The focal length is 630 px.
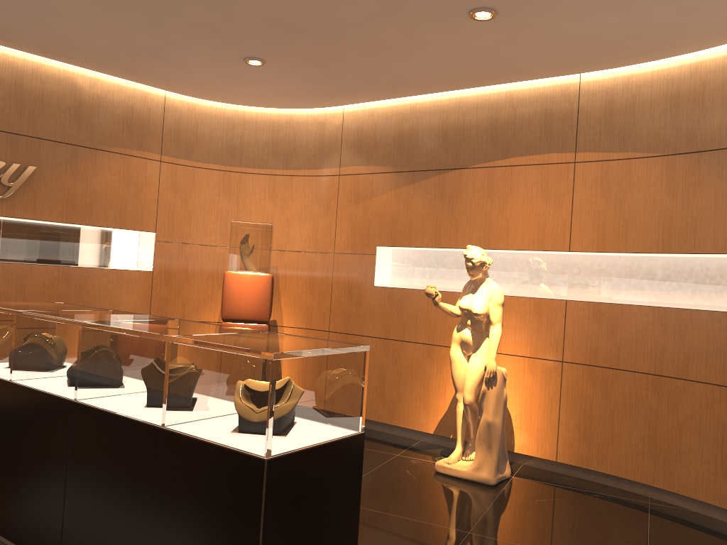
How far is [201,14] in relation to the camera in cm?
447

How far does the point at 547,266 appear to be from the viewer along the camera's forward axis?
5.35 metres

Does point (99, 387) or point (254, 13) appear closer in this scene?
point (99, 387)

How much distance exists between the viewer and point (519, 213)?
18.1 ft

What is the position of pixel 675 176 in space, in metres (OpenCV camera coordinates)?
(2.34, -0.72, 4.72)

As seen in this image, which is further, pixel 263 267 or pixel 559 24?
pixel 263 267

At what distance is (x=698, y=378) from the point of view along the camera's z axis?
4497 mm

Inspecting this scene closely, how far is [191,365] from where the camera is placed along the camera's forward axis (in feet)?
8.13

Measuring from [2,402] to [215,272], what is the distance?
3638 mm

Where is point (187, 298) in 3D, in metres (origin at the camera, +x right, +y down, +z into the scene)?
(-1.90, 0.28, 6.77)

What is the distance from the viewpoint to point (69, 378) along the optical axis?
9.75 feet

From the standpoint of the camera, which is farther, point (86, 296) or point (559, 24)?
point (86, 296)

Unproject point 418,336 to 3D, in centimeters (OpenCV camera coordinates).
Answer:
(53, 61, 604)

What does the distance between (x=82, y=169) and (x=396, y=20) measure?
344 centimetres

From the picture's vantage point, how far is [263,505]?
222 cm

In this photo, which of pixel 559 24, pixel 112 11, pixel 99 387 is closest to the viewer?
pixel 99 387

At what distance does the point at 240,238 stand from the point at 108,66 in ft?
6.46

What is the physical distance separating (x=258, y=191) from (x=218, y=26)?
247cm

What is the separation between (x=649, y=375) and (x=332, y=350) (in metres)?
3.26

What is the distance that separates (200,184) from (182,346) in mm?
4595

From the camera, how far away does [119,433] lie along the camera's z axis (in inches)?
107

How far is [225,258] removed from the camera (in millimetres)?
6912

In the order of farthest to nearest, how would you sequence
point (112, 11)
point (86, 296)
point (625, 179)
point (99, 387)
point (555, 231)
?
point (86, 296) → point (555, 231) → point (625, 179) → point (112, 11) → point (99, 387)
